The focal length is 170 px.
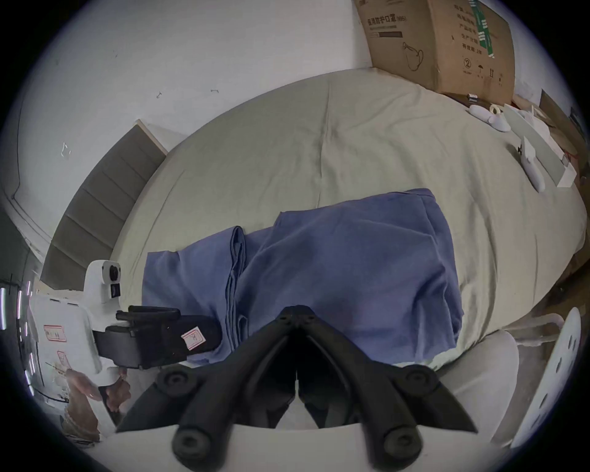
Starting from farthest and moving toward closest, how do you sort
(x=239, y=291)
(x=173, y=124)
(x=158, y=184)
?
1. (x=173, y=124)
2. (x=158, y=184)
3. (x=239, y=291)

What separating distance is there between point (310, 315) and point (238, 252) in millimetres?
138

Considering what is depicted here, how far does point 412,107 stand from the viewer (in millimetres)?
275

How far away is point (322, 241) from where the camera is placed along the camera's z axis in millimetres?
161

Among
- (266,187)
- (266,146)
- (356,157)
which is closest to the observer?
(356,157)

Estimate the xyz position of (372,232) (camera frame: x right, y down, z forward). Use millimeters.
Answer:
(70, -4, 147)

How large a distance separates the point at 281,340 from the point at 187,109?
1.310m

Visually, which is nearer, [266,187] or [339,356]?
[339,356]

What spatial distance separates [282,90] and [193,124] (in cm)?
66.0

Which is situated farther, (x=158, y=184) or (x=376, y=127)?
(x=158, y=184)

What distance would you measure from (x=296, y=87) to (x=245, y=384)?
0.923 m

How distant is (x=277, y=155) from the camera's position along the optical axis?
0.316 m

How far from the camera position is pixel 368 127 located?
274mm

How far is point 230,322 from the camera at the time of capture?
0.534 ft

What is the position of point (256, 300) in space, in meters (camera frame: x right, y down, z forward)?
(-0.040, 0.066, 0.168)

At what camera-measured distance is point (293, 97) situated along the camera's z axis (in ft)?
1.685

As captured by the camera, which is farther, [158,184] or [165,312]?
[158,184]

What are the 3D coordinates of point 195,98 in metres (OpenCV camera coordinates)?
(-0.612, -0.850, 0.735)

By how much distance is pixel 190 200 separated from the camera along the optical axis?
36.1 cm

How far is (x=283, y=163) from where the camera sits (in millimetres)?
295

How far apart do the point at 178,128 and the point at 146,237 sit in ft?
3.182

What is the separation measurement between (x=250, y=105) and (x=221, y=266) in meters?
0.838

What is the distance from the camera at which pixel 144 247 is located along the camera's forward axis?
36.1cm
